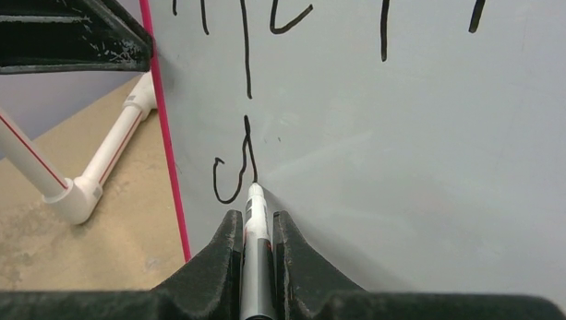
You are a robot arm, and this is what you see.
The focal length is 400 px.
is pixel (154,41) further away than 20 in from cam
nope
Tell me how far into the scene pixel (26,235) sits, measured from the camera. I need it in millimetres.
426 mm
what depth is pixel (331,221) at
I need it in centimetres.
19.5 cm
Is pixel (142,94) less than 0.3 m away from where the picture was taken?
nope
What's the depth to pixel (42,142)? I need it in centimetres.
55.4 cm
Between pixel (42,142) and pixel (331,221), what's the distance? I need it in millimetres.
515 mm
